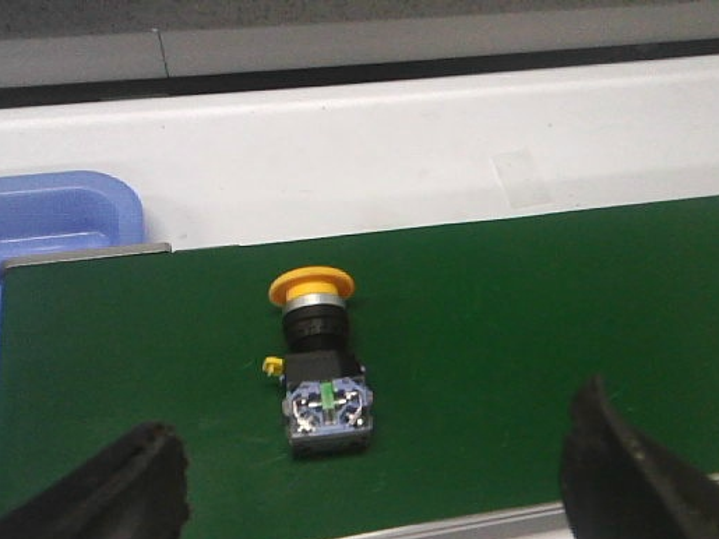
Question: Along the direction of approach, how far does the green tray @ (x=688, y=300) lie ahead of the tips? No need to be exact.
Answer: 21 centimetres.

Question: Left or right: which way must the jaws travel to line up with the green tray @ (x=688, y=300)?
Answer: Right!

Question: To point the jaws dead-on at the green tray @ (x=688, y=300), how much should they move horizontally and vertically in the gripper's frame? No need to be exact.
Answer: Right 15 centimetres, down 4 centimetres.

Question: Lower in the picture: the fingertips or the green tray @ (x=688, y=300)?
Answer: The fingertips.

